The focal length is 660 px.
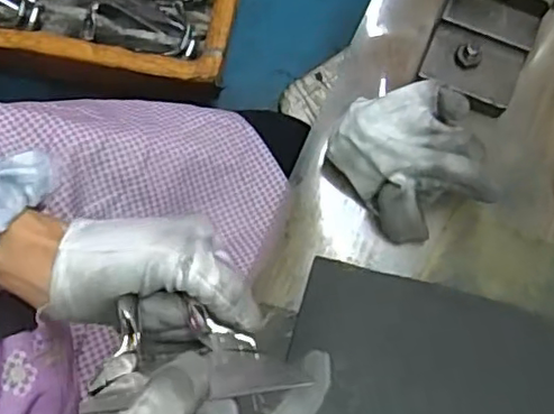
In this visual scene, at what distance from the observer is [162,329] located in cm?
33.5

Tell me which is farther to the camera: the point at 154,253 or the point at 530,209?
the point at 530,209

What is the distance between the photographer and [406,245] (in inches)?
17.14

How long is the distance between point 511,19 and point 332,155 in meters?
0.15

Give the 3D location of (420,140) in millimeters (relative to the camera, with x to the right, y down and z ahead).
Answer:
(84, -39, 389)

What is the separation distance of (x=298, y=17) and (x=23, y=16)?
71.2 cm

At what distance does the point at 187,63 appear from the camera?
0.70 meters

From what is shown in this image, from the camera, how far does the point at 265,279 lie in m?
0.43

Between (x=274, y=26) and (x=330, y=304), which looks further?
(x=274, y=26)

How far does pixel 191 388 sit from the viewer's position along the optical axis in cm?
28.1

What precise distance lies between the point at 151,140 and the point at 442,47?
0.802ft

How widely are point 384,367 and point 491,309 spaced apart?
0.08 m

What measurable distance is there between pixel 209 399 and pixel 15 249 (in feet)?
0.40

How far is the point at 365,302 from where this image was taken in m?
0.42

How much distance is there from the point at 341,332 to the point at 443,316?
0.209ft

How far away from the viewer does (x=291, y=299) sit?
426 millimetres

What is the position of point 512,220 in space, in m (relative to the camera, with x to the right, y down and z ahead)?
(0.154, 0.009, 0.439)

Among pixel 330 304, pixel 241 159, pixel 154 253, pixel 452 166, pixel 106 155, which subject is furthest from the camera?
pixel 241 159

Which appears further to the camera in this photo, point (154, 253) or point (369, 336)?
point (369, 336)

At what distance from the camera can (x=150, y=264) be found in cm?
31.1

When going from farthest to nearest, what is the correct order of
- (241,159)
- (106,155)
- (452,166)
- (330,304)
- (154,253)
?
1. (241,159)
2. (106,155)
3. (330,304)
4. (452,166)
5. (154,253)

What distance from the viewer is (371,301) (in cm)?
42.1

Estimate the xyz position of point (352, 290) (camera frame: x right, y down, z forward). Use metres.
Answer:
(0.047, 0.052, 0.423)
